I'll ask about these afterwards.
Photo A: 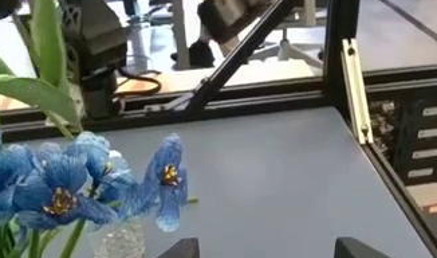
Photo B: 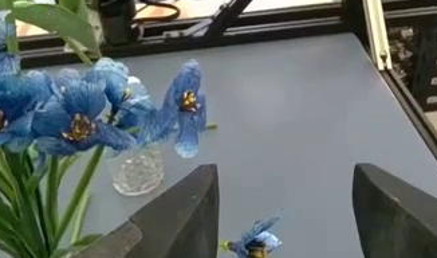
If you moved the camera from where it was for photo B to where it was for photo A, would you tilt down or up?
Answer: up
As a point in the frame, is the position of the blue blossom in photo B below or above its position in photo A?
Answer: above
